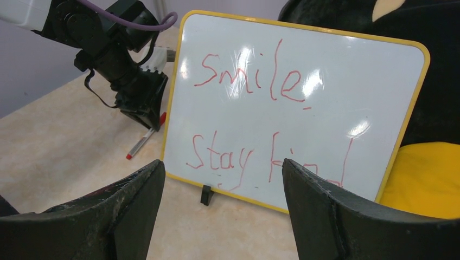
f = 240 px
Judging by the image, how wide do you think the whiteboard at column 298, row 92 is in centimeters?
about 34.7 centimetres
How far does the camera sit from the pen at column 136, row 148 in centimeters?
about 48.5 centimetres
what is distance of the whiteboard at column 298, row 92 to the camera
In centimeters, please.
about 33.9 centimetres
